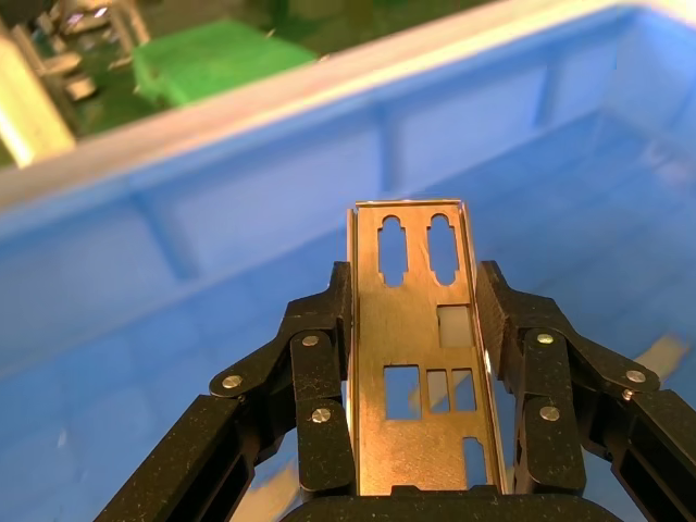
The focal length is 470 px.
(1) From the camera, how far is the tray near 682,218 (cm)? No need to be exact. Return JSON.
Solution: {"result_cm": 34}
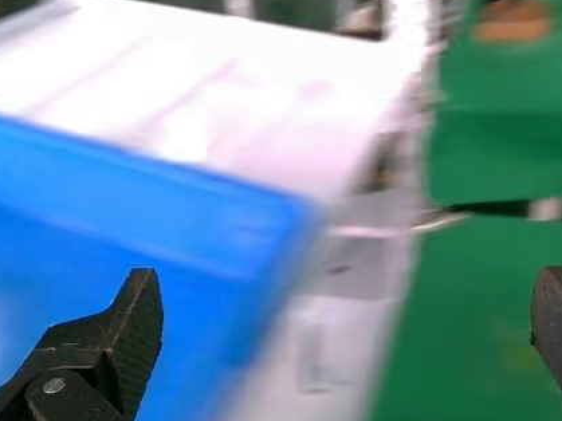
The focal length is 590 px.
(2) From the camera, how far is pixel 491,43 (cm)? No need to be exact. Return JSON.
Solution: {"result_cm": 141}
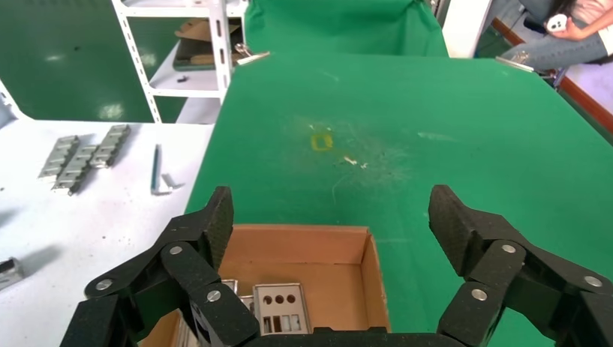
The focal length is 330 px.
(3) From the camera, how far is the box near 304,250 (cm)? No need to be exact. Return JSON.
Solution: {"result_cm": 32}
